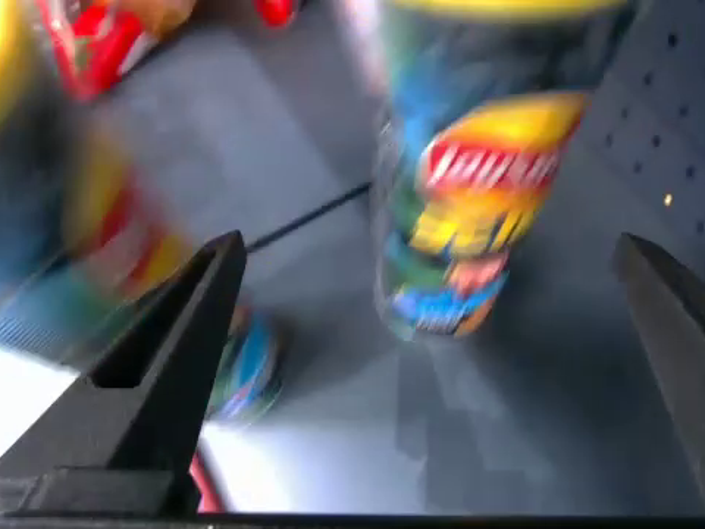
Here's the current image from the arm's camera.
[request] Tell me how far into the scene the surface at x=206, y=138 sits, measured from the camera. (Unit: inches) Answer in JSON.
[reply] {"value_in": 12.8}
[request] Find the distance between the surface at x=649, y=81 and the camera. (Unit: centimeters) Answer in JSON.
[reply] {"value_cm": 25.0}
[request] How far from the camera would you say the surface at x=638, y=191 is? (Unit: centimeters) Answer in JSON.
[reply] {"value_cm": 28.3}
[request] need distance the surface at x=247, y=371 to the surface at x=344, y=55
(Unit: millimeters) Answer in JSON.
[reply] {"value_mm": 244}
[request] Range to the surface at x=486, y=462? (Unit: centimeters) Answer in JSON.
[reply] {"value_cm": 22.6}
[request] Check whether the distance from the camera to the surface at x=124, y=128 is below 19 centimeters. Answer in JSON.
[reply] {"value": false}
